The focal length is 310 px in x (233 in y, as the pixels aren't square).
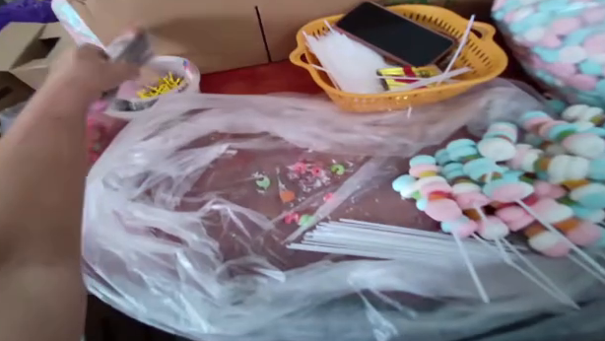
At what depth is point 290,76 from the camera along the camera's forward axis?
51.8 cm

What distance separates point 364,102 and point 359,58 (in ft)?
0.280

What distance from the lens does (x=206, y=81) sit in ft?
1.607

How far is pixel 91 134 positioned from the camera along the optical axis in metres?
0.377

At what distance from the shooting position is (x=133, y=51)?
0.346 meters

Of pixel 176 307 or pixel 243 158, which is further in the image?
pixel 243 158

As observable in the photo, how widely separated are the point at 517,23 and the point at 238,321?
1.759 feet

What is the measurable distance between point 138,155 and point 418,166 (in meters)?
0.310

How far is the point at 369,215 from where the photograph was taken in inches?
14.72

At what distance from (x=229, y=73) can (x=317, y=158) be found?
266 millimetres

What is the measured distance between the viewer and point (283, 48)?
1.635 feet

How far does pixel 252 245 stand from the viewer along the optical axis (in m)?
0.356

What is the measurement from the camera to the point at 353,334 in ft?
1.015

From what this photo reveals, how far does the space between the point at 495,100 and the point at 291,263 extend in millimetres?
337

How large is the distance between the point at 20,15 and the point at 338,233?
217.3 cm

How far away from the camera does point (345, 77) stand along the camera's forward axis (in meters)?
0.424

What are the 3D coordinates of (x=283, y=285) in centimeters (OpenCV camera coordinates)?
(-2.0, 13.6, 31.9)

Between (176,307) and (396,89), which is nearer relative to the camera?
(176,307)

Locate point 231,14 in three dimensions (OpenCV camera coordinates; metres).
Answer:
(-0.102, -0.301, 0.403)

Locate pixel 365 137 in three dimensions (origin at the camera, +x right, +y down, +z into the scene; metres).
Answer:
(0.067, -0.049, 0.347)
